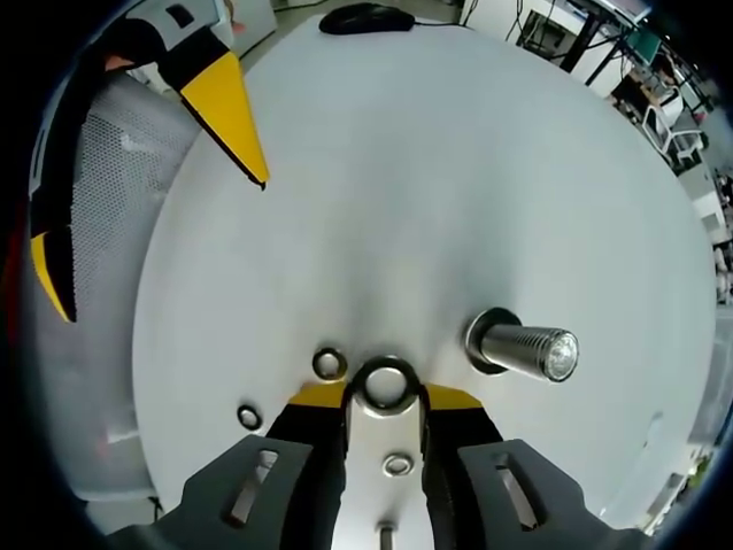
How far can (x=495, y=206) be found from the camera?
129mm

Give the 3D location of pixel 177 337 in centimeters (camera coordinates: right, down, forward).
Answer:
(-13.2, 4.2, 12.8)

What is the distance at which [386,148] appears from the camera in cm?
13.9

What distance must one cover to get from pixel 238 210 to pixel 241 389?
0.11m

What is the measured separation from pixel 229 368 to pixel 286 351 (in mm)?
42

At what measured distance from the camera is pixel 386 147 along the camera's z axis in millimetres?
139

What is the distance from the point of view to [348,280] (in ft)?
0.42

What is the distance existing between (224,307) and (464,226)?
0.488 ft

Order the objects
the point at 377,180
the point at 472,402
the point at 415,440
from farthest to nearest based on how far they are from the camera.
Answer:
the point at 377,180 → the point at 415,440 → the point at 472,402

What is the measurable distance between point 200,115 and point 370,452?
167 millimetres

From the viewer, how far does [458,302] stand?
122mm

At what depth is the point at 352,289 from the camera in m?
0.13

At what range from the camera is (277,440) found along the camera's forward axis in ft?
0.21

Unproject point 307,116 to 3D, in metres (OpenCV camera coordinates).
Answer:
(-0.044, -0.116, 0.148)

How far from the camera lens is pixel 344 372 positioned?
0.12 m

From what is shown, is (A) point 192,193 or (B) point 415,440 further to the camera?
(A) point 192,193

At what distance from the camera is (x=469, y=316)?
0.12 metres

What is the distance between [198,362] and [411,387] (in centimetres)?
13.4

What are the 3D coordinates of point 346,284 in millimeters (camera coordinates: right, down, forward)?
(-10, 5, 127)

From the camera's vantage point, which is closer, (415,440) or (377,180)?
(415,440)

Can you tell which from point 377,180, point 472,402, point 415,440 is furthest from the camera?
point 377,180

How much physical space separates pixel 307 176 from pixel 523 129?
0.558 feet

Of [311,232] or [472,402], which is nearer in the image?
[472,402]
